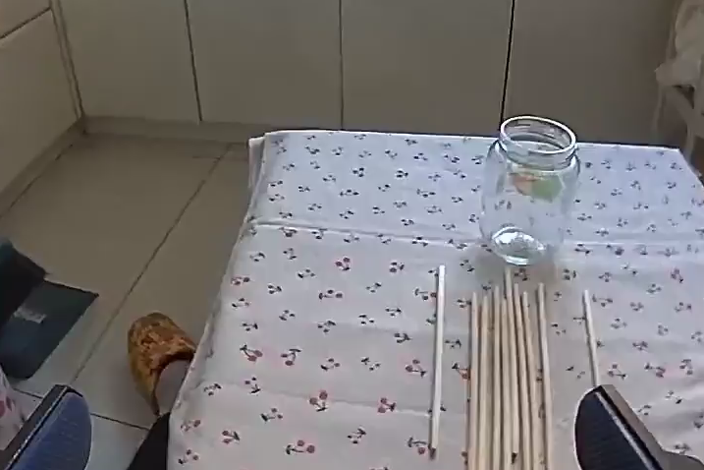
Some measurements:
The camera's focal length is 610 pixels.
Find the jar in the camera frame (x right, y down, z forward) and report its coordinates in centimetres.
(17.0, -5.0, 48.5)
